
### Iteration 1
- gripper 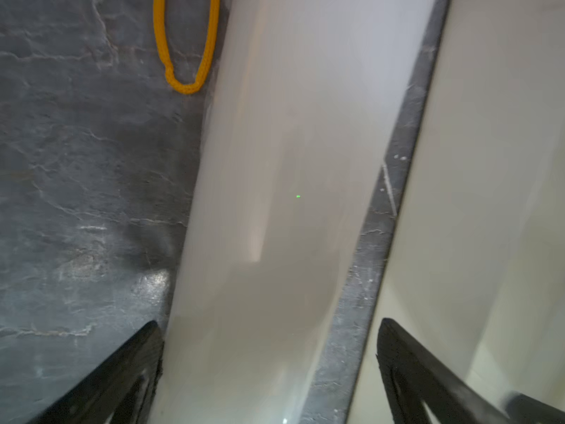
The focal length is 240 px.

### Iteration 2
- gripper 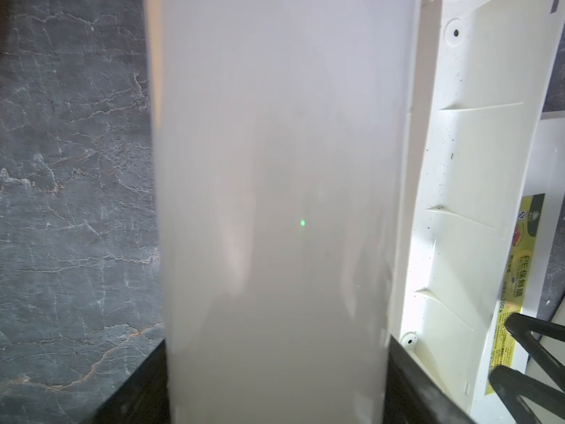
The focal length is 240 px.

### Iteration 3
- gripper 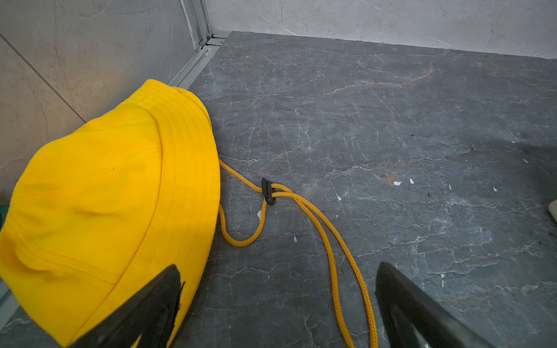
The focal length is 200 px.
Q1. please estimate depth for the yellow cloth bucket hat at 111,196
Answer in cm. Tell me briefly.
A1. About 15.9 cm.

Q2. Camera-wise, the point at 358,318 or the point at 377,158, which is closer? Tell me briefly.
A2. It looks like the point at 358,318 is nearer.

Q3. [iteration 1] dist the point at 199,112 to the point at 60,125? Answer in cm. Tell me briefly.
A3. Roughly 5.3 cm.

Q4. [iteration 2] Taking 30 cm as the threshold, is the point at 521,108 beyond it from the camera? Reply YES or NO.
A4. NO

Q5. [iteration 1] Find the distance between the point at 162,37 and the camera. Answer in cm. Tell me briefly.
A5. 8.9 cm or so.

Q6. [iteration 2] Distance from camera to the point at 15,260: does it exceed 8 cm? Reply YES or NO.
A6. YES

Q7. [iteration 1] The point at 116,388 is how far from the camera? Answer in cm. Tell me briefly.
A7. 6.8 cm or so.

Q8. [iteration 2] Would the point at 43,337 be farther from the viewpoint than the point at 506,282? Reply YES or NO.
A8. NO

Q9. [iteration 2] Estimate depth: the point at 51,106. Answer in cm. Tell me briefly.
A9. Depth: 15.6 cm.

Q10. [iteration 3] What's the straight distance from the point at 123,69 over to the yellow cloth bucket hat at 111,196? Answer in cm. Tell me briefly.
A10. About 19.9 cm, straight-line.

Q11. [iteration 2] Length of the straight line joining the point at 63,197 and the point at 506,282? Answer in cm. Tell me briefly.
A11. 39.0 cm or so.

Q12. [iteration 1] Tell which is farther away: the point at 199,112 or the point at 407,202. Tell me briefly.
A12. The point at 407,202, by depth.

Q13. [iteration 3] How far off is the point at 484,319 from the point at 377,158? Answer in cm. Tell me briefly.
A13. About 12.8 cm, straight-line.

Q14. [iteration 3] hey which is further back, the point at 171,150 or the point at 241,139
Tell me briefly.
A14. It's the point at 241,139.

